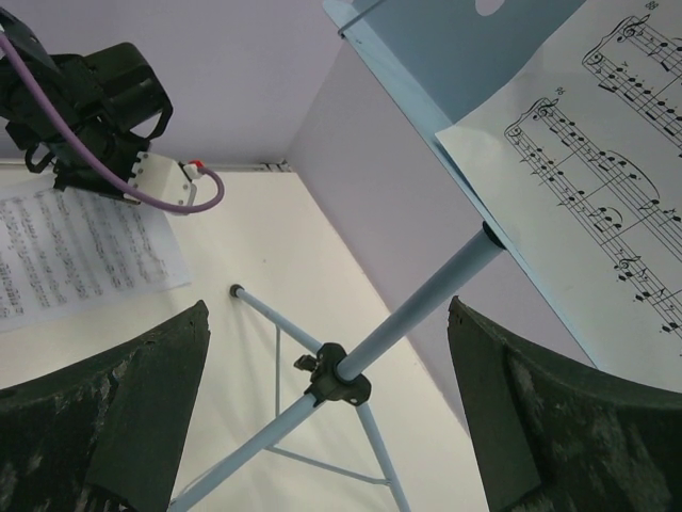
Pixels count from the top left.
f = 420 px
Moving the page at (569, 155) toward the stand leg at (366, 415): is that a move to the left or to the right in this view?
left
With respect to the camera, is the page at (569, 155) moved farther or closer when it's brought to the stand leg at (366, 415)?
farther
Which way in the image, up or down, should the robot move the page at (569, 155) to put it at the stand leg at (366, 415)?
down
